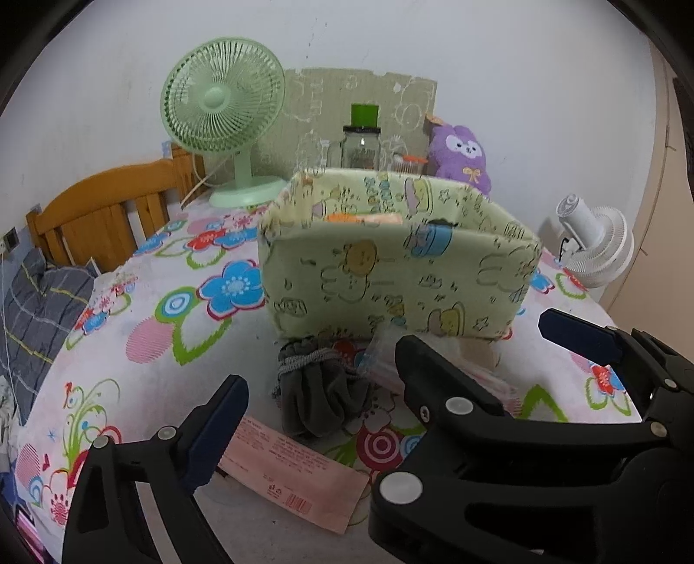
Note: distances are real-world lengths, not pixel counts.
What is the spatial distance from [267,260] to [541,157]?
83.0cm

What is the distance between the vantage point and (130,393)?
0.149 meters

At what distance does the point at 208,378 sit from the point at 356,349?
115mm

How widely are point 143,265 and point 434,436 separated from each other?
1.287ft

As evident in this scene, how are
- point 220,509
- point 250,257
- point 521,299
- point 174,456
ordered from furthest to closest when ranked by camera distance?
point 250,257 > point 521,299 > point 220,509 > point 174,456

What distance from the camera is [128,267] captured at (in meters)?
0.284

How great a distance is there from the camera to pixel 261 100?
306 millimetres

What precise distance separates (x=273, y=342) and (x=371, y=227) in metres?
0.120

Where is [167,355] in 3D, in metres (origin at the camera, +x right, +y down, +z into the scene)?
(-0.153, 0.043, 0.184)

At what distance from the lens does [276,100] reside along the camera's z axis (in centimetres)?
32.0

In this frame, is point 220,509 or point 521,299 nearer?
point 220,509

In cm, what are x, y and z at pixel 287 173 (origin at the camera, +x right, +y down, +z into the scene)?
(-15.0, -31.4, 57.9)

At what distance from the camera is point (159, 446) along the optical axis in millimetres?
57

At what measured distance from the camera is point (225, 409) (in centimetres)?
8.6

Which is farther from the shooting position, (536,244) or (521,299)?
(521,299)

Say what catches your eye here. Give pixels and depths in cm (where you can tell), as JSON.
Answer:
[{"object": "wooden headboard", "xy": [100, 213]}, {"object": "grey drawstring pouch", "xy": [321, 391], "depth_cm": 14.1}, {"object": "green cartoon-print fabric box", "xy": [369, 282], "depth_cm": 16.5}, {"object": "flat pink packet", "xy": [295, 473], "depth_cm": 12.2}]

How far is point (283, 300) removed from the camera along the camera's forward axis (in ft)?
0.566

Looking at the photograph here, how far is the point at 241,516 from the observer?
0.338ft
